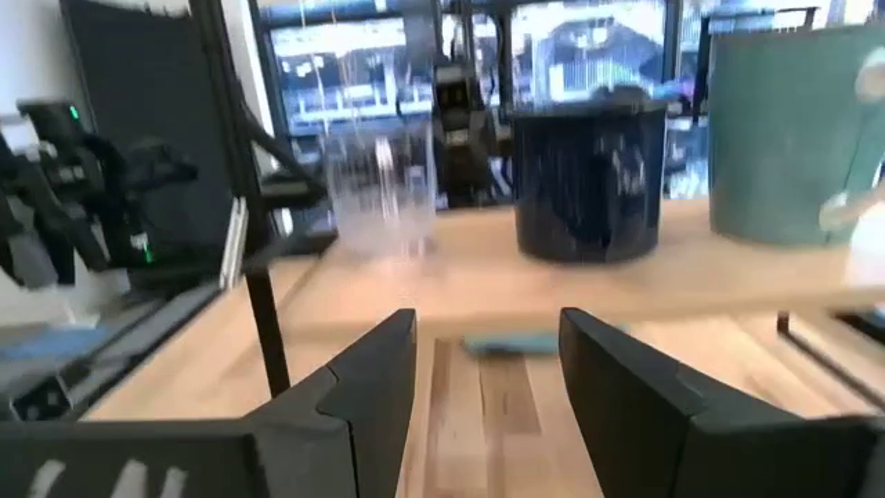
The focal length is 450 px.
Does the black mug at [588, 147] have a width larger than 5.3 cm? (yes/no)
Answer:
Yes
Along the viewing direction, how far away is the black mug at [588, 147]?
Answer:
9.1 in
